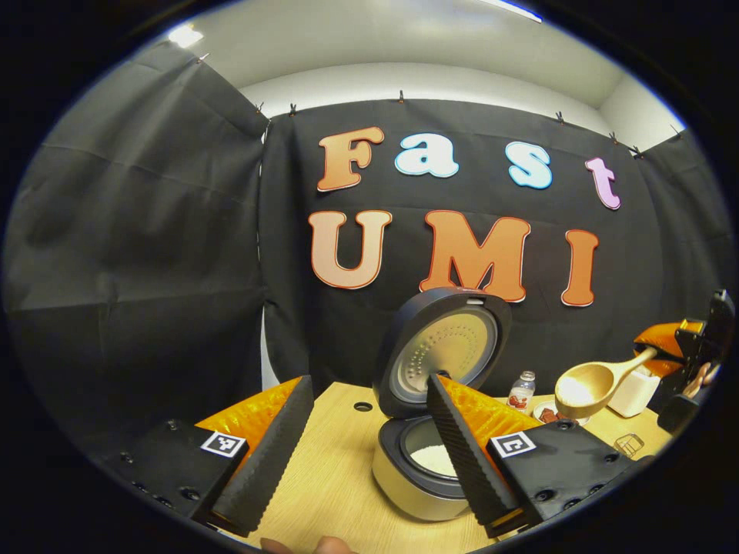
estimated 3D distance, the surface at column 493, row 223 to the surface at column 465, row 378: 22 inches
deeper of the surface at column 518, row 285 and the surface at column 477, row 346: the surface at column 518, row 285
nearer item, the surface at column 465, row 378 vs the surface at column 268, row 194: the surface at column 465, row 378
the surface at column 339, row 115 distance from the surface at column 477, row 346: 43 inches
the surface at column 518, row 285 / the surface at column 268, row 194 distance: 39 inches
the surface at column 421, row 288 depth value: 30 inches
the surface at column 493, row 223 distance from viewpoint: 27 inches
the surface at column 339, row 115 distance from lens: 33 inches
